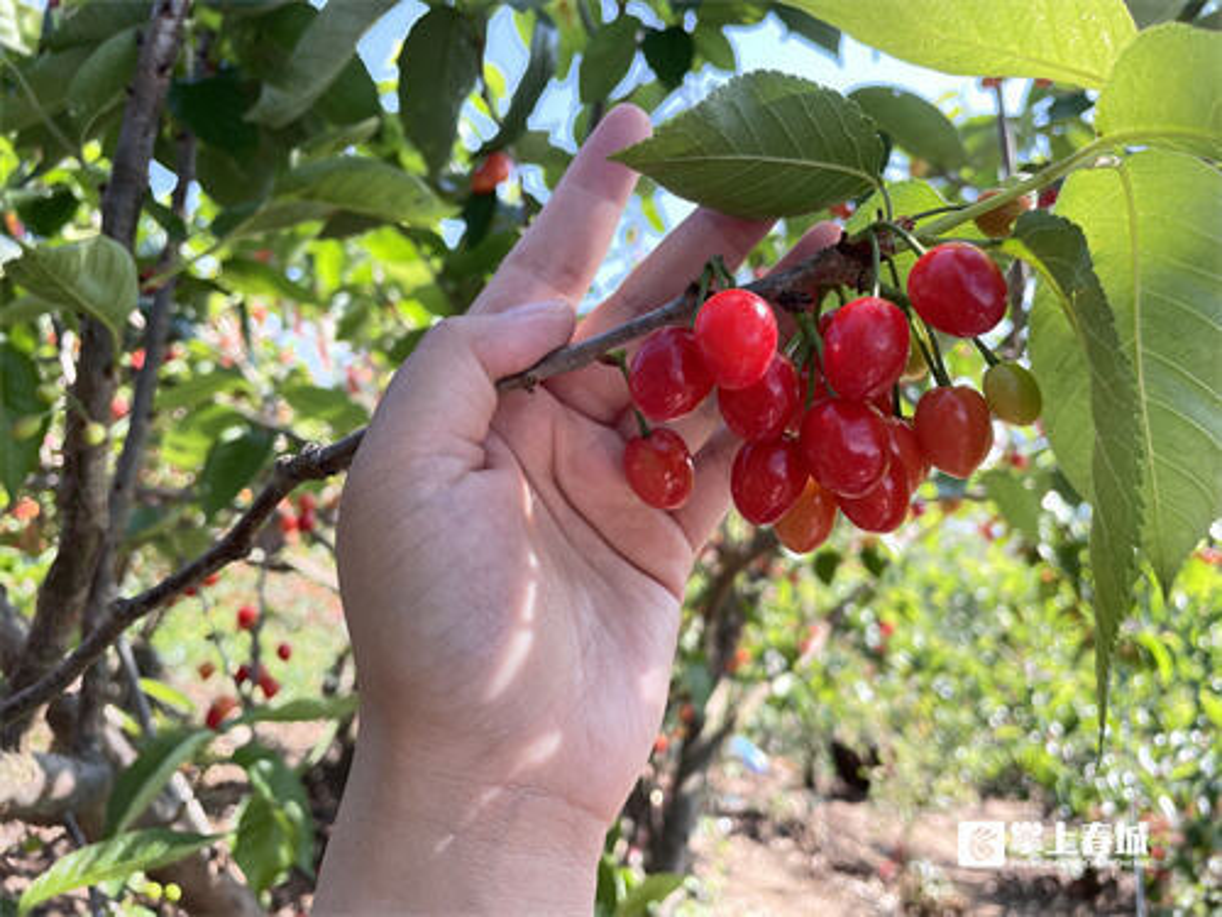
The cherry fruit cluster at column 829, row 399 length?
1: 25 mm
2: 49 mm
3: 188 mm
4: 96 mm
4
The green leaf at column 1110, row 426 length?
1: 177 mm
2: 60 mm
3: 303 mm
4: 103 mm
4
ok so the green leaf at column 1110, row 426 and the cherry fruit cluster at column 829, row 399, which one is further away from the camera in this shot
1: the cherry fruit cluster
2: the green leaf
1
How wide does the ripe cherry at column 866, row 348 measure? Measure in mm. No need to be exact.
19 mm
